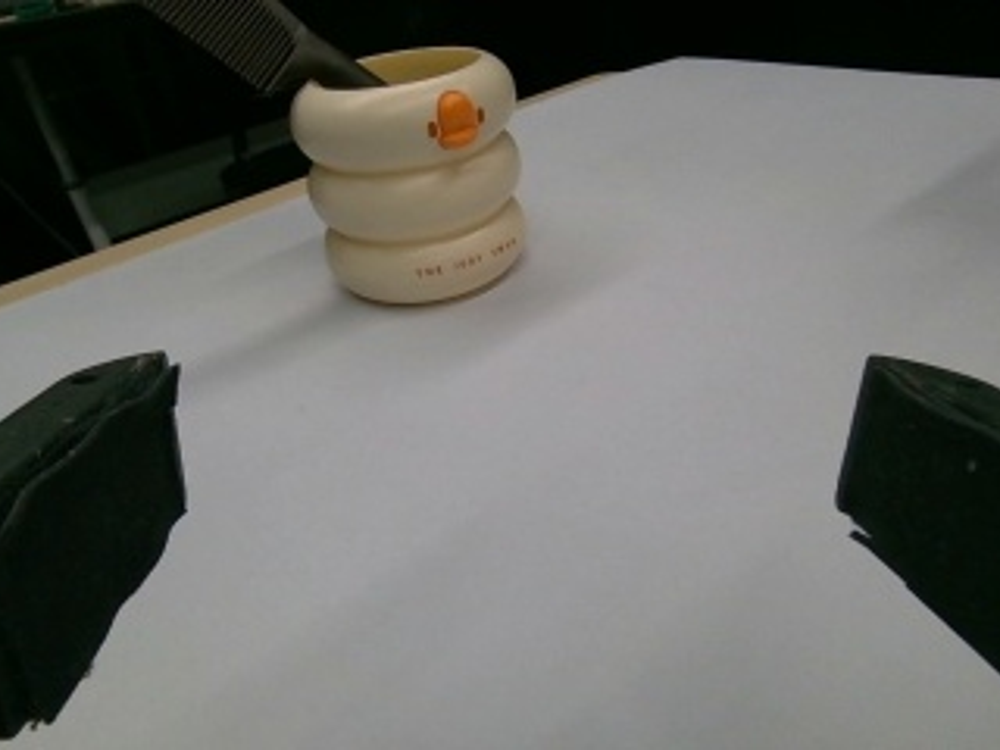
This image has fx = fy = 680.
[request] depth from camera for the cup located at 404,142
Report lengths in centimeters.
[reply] Around 27.2 centimeters.
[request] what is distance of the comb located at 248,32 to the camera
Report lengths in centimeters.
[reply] It's about 27.6 centimeters away.
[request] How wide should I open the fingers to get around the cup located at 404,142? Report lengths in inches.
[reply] 3.8 inches or so.
